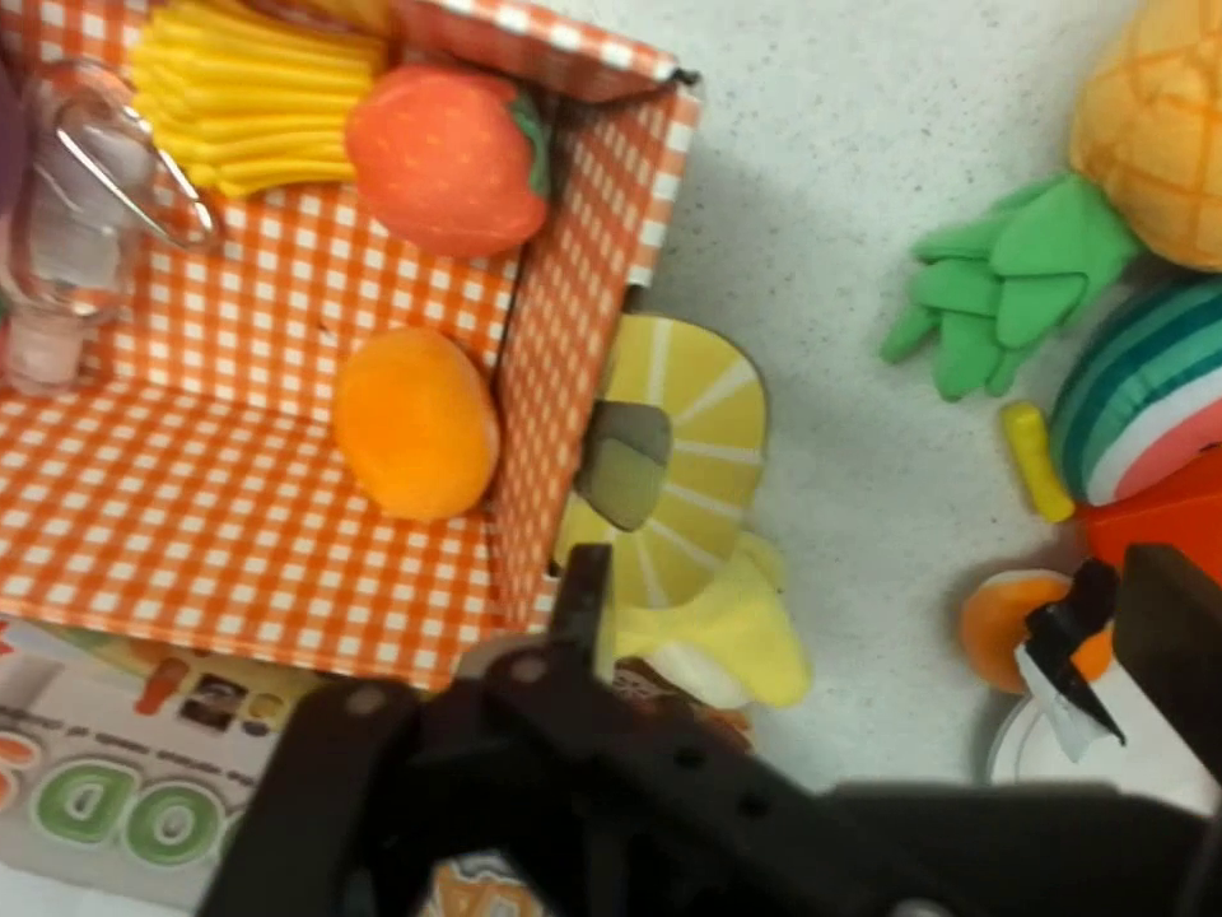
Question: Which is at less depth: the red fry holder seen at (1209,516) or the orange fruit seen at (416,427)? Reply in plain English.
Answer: The orange fruit is closer to the camera.

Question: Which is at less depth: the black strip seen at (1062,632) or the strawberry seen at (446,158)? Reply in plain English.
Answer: The strawberry is closer to the camera.

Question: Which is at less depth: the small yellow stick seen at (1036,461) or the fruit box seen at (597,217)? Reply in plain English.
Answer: The fruit box is closer to the camera.

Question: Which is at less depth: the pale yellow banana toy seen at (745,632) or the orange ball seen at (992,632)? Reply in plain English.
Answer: The pale yellow banana toy is closer to the camera.

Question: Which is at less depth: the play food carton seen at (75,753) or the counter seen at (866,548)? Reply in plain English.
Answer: The play food carton is closer to the camera.

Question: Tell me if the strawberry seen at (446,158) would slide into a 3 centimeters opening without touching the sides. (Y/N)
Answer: N

